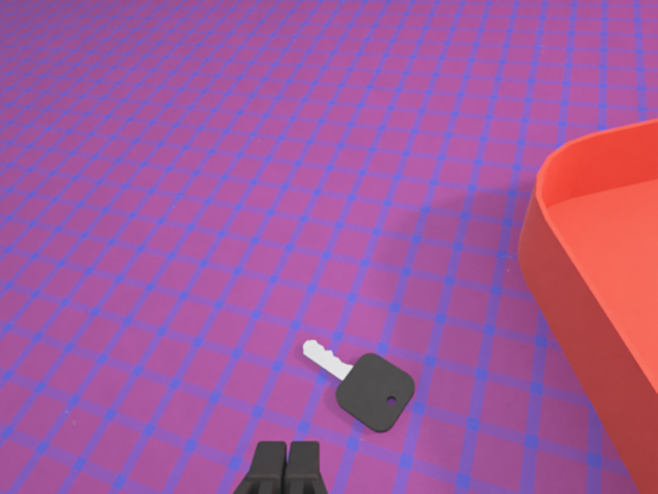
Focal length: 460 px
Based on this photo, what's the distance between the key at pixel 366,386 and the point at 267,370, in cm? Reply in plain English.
Estimated: 4.6 cm.

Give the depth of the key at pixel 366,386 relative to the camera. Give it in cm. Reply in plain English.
It's about 19.3 cm away.

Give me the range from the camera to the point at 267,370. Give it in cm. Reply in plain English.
The point at 267,370 sits about 20.8 cm away.

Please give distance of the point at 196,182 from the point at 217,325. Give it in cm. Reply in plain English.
About 11.0 cm.

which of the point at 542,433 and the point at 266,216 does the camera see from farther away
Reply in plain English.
The point at 266,216 is farther.

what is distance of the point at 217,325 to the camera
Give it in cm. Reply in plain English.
About 22.7 cm from the camera.

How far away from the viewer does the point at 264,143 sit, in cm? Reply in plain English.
Looks like 31.1 cm.

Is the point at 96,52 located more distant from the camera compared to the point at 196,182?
Yes

